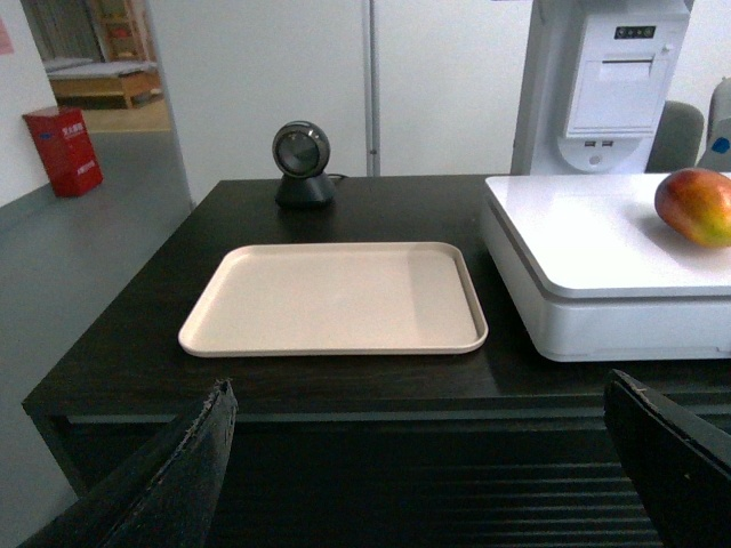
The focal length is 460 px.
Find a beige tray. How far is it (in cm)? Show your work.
Position in the image: (305, 299)
Opposite edges: (197, 301), (476, 297)
Size in the image = √((476 − 197)² + (301 − 297)²) = 279 px
Physical size ≈ 30.1 cm
Distance = focal length × physical size / size in the image = 460 × 30.1 / 279 = 49.6 cm
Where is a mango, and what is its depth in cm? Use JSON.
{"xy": [693, 194], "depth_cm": 40.4}
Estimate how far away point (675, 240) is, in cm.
42.8
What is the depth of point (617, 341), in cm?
38.2
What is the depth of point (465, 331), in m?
0.454
